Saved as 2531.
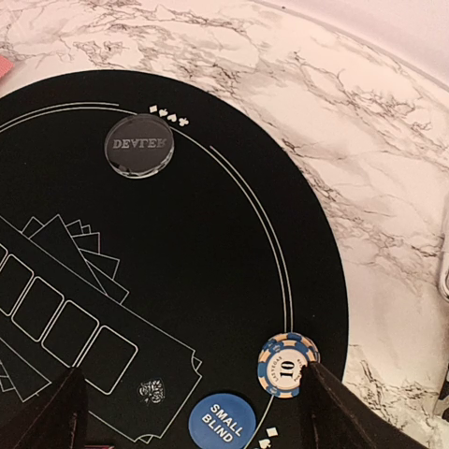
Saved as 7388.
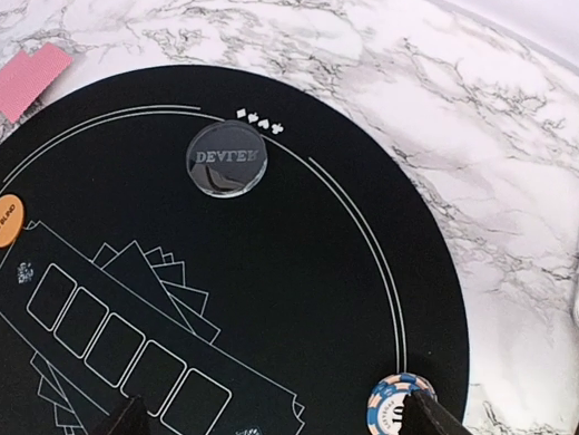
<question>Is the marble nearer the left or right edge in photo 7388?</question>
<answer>Right</answer>
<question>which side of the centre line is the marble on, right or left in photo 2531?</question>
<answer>Right</answer>
